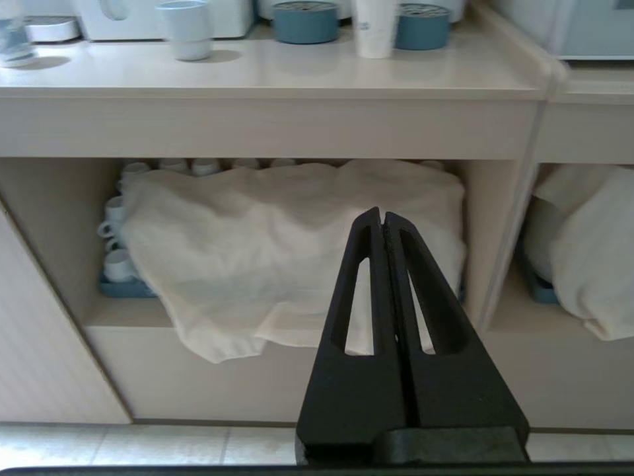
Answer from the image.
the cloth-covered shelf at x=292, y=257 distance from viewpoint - 86 cm
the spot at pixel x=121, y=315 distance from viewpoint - 94 cm
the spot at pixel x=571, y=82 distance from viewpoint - 56 cm
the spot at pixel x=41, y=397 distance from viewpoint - 108 cm
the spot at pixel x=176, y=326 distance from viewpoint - 89 cm
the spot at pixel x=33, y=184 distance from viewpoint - 78 cm
